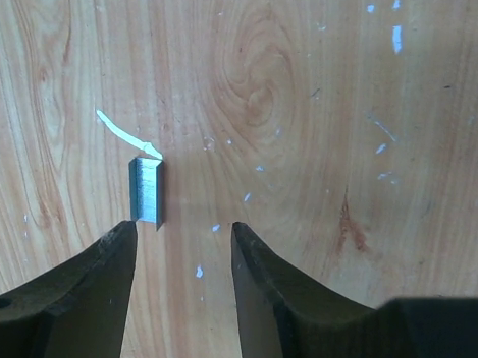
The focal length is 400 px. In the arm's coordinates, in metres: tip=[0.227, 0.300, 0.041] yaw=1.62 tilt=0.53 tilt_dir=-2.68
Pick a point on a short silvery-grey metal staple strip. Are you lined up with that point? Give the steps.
Short silvery-grey metal staple strip: pixel (147, 190)
Going straight down, the gripper lands at: (199, 201)
Offset right in the picture ≈ -0.023 m
Offset up in the picture ≈ 0.003 m
Picture right, in the arm's axes = (cos(yaw), sin(yaw)) = (cos(1.62), sin(1.62)) = (-0.049, 0.999)
Picture up, in the arm's axes = (-sin(yaw), cos(yaw)) = (-0.999, -0.049)
Move = offset right × picture right + offset up × picture up = -0.023 × (-0.049, 0.999) + 0.003 × (-0.999, -0.049) = (-0.002, -0.023) m
Target = tip + move = (0.227, 0.300) + (-0.002, -0.023) = (0.225, 0.277) m
Distance to move = √((-0.002)² + (-0.023)²) = 0.023 m
Lined up (within 0.02 m)? 0.023 ≥ 0.02, so no
